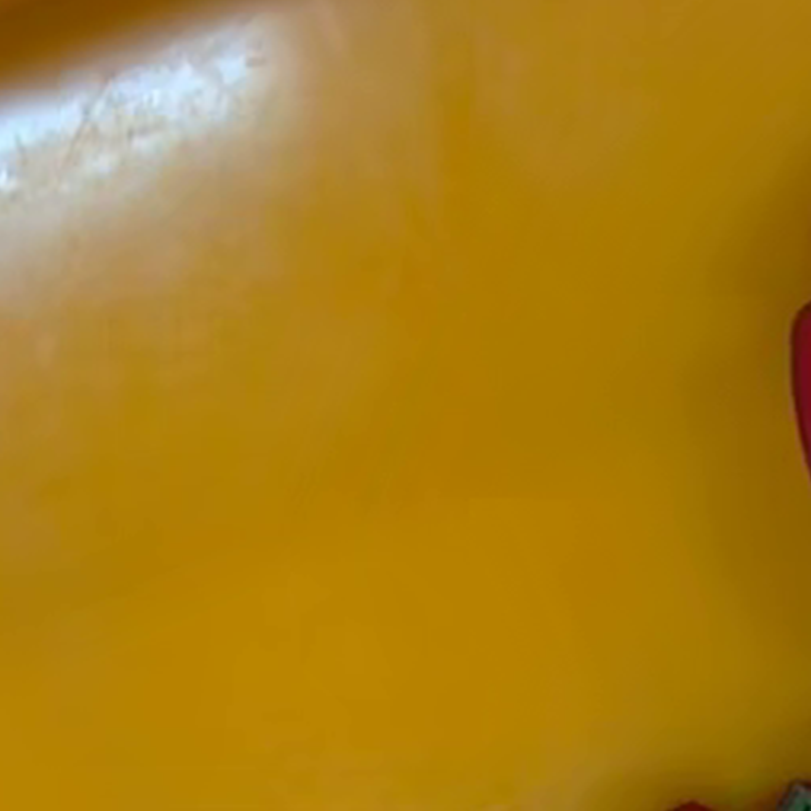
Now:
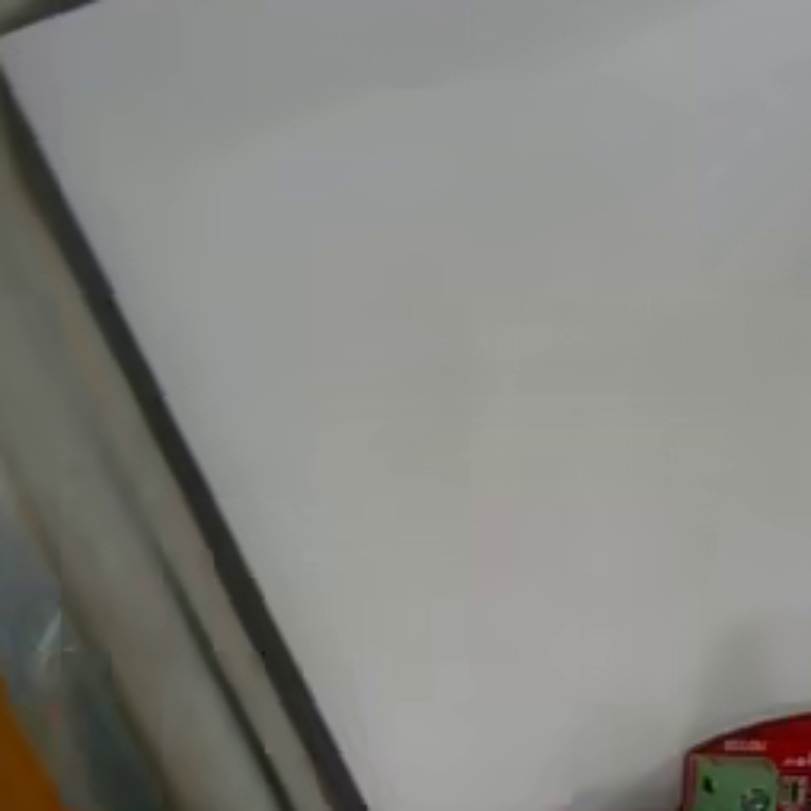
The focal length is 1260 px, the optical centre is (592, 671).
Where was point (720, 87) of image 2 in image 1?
out of view
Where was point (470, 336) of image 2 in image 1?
out of view
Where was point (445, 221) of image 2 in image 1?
out of view
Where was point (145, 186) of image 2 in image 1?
out of view
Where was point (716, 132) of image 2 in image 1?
out of view
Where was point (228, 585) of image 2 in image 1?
out of view
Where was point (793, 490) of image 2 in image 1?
out of view
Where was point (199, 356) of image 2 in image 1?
out of view
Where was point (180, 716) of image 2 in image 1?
out of view
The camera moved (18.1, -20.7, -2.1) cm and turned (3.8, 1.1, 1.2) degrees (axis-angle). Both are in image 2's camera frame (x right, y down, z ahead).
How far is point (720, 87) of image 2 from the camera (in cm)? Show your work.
Same point in image 1: out of view, so can't triangulate
Depth by eye ≈ 14.9 cm
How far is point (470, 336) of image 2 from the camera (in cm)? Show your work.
Same point in image 1: out of view, so can't triangulate
Depth by eye ≈ 15.4 cm
